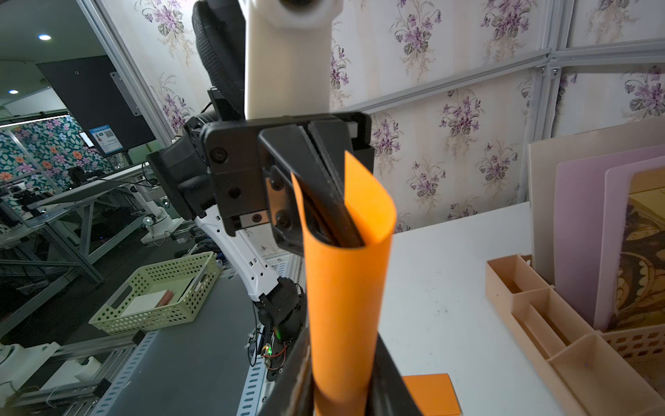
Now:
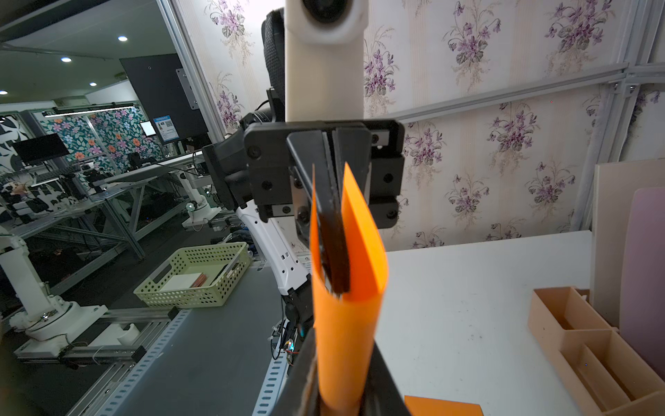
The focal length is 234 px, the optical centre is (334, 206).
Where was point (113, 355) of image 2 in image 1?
[72, 395]
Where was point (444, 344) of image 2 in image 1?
[414, 323]
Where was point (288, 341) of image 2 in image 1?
[265, 346]
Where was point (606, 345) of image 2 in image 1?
[546, 301]
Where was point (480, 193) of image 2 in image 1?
[437, 177]
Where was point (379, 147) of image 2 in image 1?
moved
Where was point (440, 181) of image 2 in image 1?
[400, 169]
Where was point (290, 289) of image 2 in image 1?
[261, 295]
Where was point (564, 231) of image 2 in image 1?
[512, 203]
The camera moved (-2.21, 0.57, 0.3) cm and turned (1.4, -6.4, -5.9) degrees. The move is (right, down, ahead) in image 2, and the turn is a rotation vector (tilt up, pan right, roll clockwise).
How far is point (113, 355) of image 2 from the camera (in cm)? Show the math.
Match in image 1: (72, 395)
Lens distortion: small, but non-square pixels can throw off triangulation
Estimated depth ≈ 60.6 cm
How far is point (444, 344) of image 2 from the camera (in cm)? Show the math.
Match in image 1: (414, 323)
Lens distortion: small, but non-square pixels can throw off triangulation
Estimated depth ≈ 47.7 cm
